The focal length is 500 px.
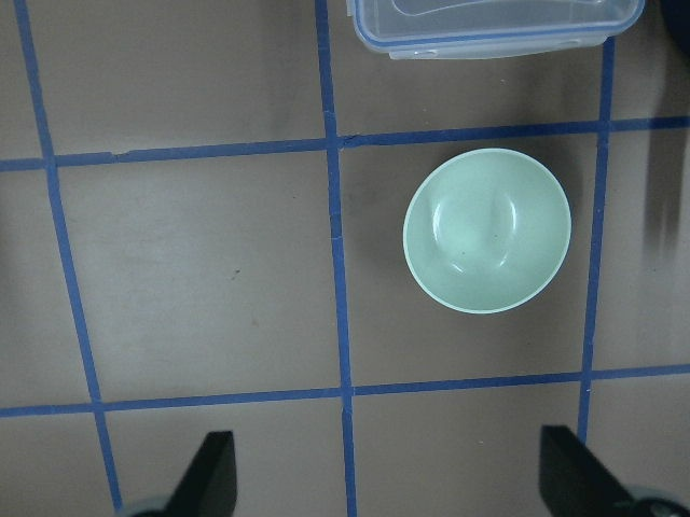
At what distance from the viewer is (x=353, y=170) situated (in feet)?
1.443

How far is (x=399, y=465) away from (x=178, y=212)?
33.3cm

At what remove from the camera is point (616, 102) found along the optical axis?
16.92 inches

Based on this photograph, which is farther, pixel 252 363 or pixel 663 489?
pixel 663 489

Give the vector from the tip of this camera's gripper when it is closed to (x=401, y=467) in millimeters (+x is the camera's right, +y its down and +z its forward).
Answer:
(44, 159, 357)

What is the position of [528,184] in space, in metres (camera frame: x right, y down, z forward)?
(0.150, -0.061, 0.414)

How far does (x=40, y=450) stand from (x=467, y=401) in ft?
1.419

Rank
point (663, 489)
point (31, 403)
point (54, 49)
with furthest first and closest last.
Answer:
1. point (663, 489)
2. point (31, 403)
3. point (54, 49)

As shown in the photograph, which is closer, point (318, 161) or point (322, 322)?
point (318, 161)

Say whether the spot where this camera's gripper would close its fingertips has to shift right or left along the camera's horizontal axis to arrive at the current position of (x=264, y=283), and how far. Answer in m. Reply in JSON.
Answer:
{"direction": "left", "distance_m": 0.088}

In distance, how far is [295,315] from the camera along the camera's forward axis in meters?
0.472

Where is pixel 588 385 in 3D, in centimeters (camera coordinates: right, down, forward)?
(23.9, 12.6, 49.7)

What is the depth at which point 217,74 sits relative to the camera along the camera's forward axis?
1.369 feet

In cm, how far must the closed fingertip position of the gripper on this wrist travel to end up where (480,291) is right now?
29.8

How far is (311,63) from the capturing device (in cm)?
41.7

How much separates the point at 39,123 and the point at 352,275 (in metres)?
0.298

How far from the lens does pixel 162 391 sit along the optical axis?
0.489 m

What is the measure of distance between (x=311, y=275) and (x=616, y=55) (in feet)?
1.058

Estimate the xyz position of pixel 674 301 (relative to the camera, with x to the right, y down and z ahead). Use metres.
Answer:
(0.312, 0.041, 0.477)

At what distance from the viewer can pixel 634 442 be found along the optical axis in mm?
515

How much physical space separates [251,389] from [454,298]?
217mm

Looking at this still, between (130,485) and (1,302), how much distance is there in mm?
224

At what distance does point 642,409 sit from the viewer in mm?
506

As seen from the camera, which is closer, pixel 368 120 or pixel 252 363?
pixel 368 120

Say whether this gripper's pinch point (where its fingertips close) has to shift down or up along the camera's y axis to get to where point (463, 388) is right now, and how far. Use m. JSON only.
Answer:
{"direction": "down", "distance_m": 0.071}

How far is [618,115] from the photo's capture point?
43.2 cm

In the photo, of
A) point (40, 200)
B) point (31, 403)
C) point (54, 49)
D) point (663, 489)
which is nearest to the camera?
point (54, 49)
